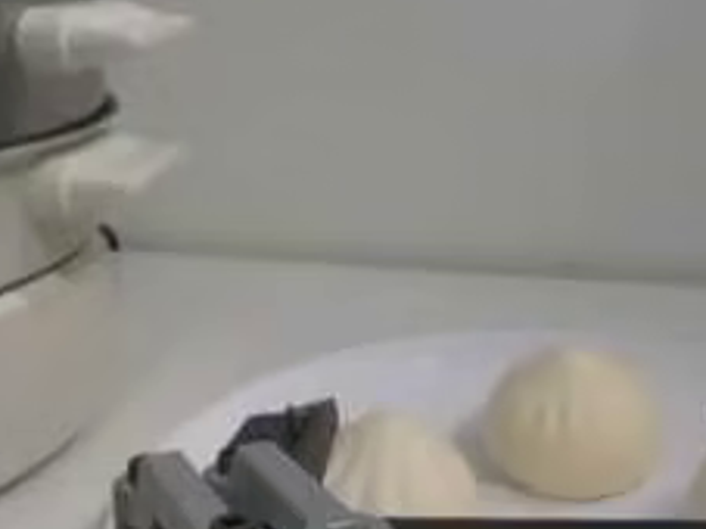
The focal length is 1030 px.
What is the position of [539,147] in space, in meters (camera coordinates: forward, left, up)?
(0.678, -0.126, 0.078)

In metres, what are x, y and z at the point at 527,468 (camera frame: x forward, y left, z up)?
(0.418, -0.072, -0.082)

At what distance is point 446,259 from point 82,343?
0.317 metres

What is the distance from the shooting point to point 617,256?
27.15 inches

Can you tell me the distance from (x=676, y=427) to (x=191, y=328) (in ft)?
0.987

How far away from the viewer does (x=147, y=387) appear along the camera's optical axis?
22.20 inches

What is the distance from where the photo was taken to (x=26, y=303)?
0.420m

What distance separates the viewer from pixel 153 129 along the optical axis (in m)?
0.744

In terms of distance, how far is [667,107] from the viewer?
2.124 feet

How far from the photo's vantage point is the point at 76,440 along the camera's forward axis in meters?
0.498

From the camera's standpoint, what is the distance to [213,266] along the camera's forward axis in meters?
0.740

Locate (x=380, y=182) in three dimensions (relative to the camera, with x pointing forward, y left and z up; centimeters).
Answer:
(71.3, -2.1, 5.7)

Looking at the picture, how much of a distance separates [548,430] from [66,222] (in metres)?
0.211

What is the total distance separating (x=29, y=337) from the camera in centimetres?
42.5

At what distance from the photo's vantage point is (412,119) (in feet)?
2.277
